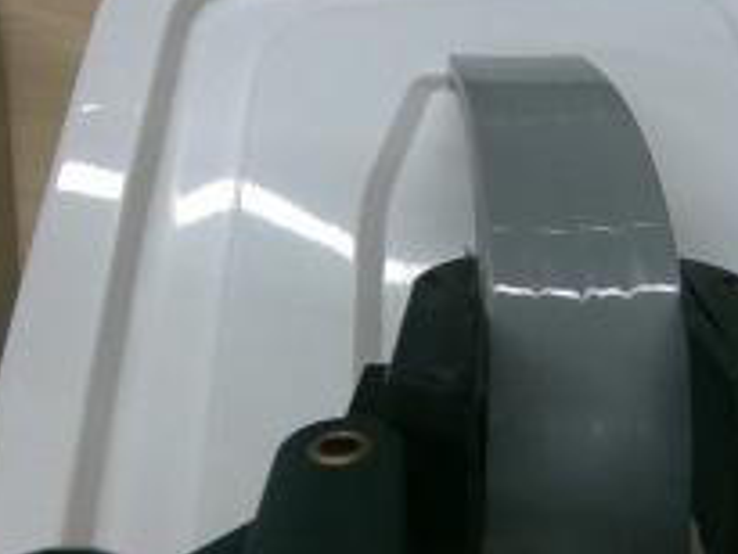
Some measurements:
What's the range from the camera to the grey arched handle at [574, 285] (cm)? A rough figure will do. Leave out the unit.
9
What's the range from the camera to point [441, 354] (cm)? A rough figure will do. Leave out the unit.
8
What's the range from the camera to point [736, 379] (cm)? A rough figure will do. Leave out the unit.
7
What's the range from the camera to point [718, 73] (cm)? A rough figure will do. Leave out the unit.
18
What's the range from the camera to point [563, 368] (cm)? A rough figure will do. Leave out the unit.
9
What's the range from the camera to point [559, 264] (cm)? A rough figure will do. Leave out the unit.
9
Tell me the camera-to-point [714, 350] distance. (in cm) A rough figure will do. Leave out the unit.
8
